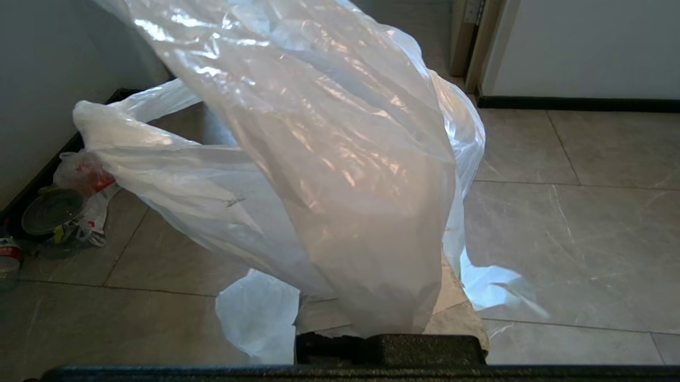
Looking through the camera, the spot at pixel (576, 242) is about 845 mm away.
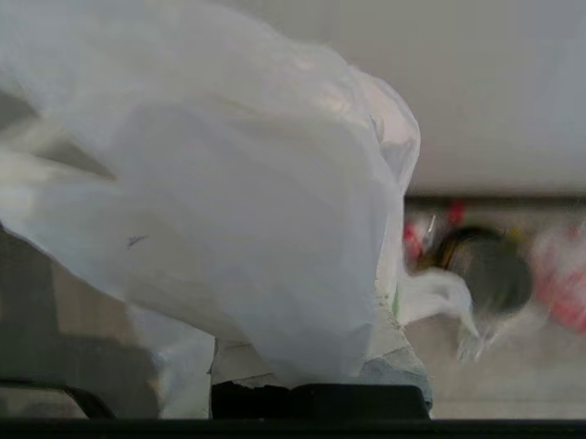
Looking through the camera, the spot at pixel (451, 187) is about 786 mm away.
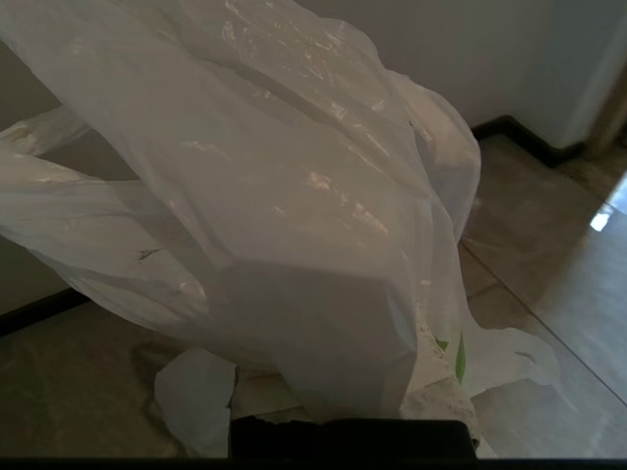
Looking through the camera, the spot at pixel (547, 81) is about 1164 mm away.
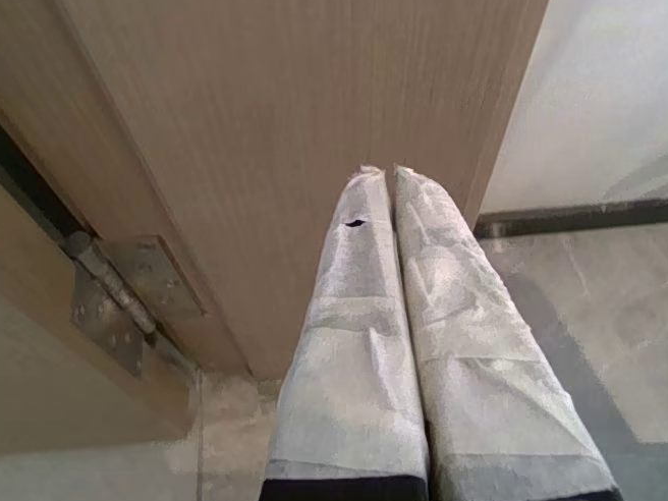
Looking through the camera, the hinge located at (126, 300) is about 507 mm away.
